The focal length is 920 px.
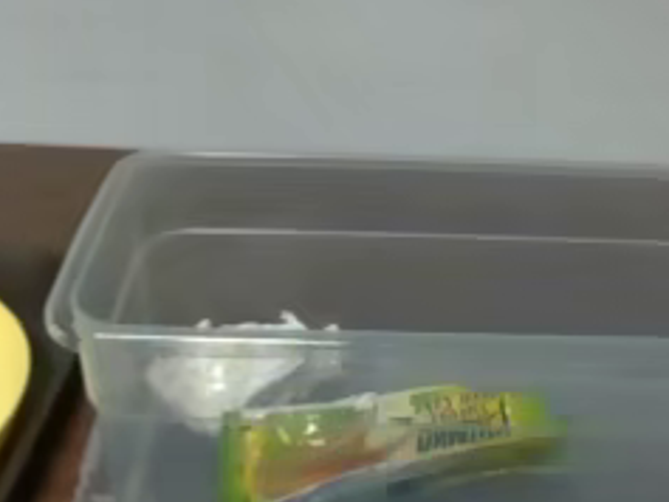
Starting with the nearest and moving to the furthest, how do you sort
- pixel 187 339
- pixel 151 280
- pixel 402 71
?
pixel 187 339 → pixel 151 280 → pixel 402 71

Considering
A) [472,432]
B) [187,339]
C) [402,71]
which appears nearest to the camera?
[187,339]

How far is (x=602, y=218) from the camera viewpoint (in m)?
0.371

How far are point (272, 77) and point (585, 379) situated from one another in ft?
1.185

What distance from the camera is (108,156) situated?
60.5 centimetres

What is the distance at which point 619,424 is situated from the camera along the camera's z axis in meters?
0.312

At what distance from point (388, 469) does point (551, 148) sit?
0.350 meters

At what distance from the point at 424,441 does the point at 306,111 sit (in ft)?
1.083

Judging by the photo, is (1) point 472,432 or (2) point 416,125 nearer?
(1) point 472,432

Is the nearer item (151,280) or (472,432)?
(472,432)

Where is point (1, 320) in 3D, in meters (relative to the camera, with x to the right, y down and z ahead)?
(-0.142, 0.030, 0.400)

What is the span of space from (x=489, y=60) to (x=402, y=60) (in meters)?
0.055

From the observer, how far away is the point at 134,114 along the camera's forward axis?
60.7cm

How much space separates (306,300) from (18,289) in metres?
0.156

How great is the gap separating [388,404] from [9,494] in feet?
0.453

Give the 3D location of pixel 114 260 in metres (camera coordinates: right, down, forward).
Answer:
(-0.074, 0.004, 0.314)

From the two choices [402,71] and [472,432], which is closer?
[472,432]

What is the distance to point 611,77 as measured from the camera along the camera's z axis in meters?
0.584

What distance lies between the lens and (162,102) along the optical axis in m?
0.602

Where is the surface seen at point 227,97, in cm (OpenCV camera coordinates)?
(-6.8, -9.9, 60.0)

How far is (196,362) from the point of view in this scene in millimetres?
271

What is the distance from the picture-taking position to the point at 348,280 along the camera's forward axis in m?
0.378

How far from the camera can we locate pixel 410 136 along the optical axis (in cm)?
60.8
